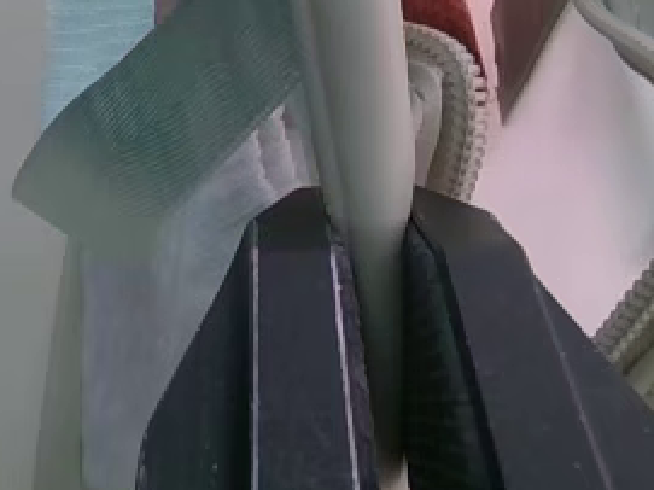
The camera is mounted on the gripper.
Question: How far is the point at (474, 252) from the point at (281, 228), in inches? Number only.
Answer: 0.6

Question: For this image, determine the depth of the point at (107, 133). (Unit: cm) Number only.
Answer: 12.9

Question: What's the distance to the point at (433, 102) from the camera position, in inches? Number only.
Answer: 3.7

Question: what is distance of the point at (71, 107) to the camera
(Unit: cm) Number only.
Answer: 13.1

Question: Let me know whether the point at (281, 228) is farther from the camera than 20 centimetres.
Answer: no

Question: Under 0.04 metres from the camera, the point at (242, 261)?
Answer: no

